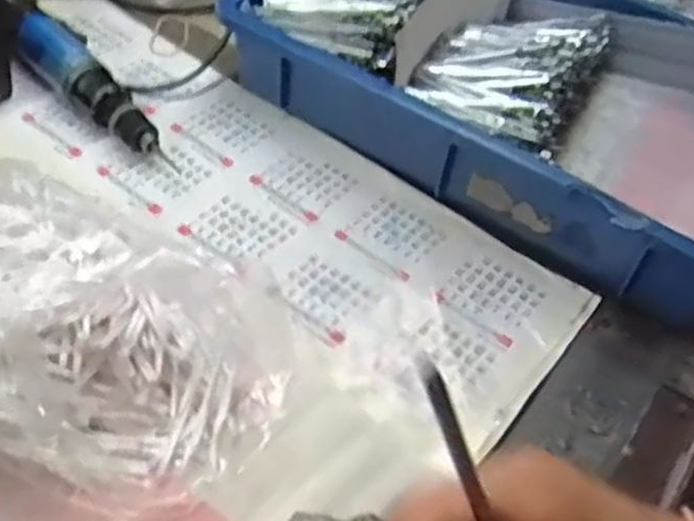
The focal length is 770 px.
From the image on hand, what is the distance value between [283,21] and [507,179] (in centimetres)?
21.7

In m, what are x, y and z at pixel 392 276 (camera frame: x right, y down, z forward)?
(0.031, 0.011, 0.518)

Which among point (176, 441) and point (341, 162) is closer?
point (176, 441)

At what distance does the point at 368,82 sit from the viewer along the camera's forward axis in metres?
0.538

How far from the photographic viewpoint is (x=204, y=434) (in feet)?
1.350

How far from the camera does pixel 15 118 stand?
584 mm

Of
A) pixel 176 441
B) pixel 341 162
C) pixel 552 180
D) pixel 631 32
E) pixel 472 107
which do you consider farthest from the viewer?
pixel 631 32

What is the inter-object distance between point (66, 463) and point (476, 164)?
31.9 cm

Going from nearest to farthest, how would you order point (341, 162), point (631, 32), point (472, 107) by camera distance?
point (472, 107) → point (341, 162) → point (631, 32)

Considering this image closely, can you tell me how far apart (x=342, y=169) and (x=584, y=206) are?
19.0 centimetres

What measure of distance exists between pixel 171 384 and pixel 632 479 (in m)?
0.269

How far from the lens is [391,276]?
0.518 meters

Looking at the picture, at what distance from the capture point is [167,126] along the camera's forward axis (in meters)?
0.591

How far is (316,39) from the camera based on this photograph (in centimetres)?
57.3

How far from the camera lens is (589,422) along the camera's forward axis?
18.08 inches

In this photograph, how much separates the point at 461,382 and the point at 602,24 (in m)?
0.403

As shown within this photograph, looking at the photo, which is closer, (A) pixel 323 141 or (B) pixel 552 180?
(B) pixel 552 180

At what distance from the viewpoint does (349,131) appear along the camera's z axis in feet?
1.921

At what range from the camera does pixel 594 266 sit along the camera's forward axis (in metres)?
0.525

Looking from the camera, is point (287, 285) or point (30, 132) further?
point (30, 132)

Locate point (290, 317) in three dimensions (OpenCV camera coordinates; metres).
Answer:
(-0.036, 0.036, 0.488)

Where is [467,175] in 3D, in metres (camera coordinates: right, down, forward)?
(0.085, -0.060, 0.541)

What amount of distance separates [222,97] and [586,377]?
1.187 ft
